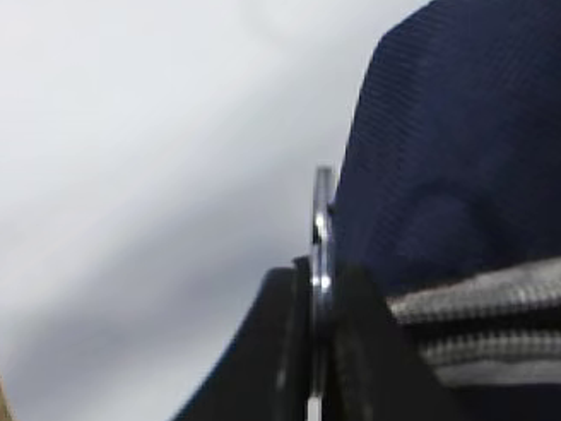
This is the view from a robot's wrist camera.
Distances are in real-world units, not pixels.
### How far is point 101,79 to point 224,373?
47.5 cm.

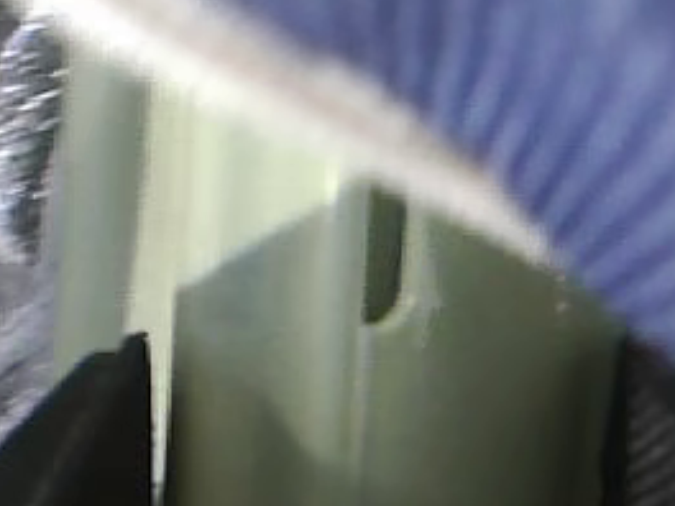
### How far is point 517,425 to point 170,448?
3.3 cm.

